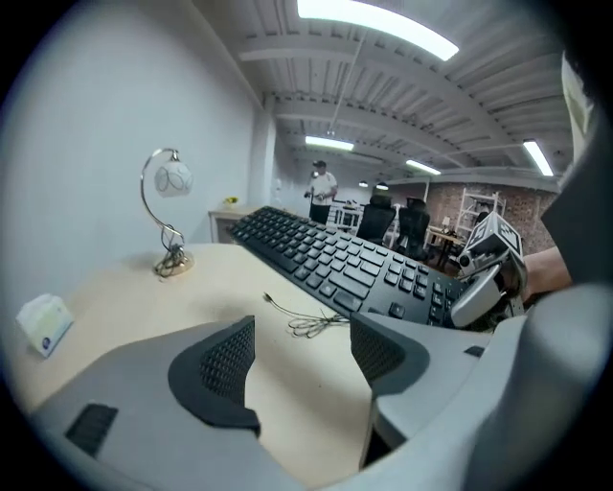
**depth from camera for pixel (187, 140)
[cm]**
Around 93 centimetres

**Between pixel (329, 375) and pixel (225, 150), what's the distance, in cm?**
Around 228 centimetres

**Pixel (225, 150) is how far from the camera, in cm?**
Around 158 centimetres

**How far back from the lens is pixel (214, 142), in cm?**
Around 131 centimetres

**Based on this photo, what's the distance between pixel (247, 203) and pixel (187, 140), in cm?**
Around 179 centimetres

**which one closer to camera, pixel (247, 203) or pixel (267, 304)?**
Pixel (267, 304)

